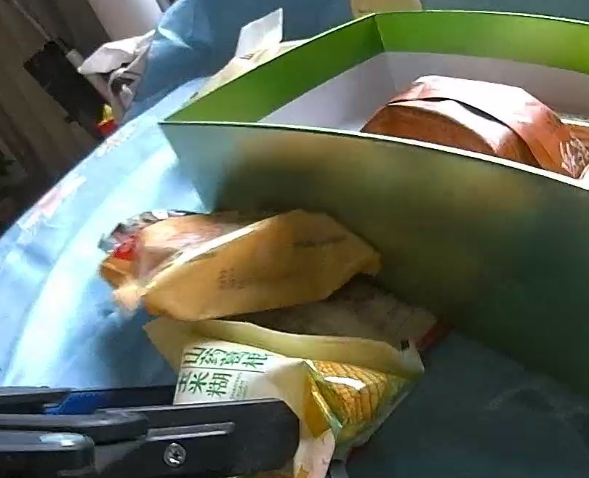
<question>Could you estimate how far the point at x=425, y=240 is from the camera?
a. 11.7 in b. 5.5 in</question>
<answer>b</answer>
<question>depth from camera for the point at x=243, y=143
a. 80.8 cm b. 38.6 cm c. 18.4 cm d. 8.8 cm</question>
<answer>c</answer>
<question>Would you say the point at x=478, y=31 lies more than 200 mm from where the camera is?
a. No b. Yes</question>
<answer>b</answer>
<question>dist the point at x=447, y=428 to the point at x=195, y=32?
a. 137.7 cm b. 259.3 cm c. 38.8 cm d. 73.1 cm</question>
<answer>d</answer>
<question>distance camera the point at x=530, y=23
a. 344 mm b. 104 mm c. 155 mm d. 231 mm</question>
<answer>d</answer>
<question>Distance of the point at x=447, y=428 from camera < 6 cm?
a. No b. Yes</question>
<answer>a</answer>
